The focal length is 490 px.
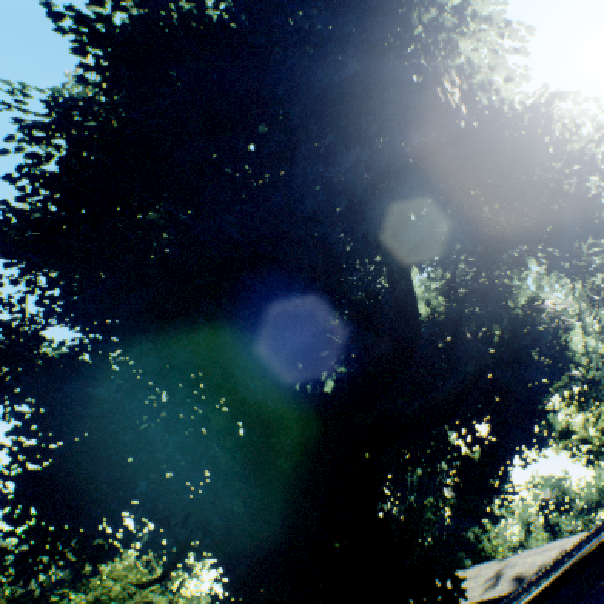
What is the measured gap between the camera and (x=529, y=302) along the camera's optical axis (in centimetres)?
2131

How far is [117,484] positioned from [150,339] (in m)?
4.77

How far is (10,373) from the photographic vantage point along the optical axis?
21.9m

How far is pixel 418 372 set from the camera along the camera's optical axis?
69.5 feet

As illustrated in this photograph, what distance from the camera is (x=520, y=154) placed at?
1329cm

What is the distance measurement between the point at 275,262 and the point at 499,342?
39.6ft

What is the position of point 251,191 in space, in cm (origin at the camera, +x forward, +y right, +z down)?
(1545, -147, -346)

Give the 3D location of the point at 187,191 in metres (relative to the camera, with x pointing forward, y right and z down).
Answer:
(16.94, -3.72, -3.73)

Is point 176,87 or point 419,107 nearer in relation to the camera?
point 419,107

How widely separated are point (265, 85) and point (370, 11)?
3310 mm

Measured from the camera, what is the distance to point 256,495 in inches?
595

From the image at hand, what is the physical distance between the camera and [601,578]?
1.43m

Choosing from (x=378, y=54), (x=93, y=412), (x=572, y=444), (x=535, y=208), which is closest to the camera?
(x=378, y=54)

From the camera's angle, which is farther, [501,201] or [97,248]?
[97,248]

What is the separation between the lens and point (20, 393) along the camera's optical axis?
1893cm

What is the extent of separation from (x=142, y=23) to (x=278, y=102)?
3894mm

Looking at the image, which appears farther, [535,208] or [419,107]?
[535,208]

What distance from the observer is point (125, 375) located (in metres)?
16.9

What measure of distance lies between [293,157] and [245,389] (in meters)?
7.56

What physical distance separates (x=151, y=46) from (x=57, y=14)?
90.3 inches

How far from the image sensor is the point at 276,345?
1611cm

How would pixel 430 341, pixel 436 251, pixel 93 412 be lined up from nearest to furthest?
pixel 93 412
pixel 436 251
pixel 430 341

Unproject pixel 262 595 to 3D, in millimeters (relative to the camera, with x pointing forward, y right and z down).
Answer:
(14511, -989, 8157)
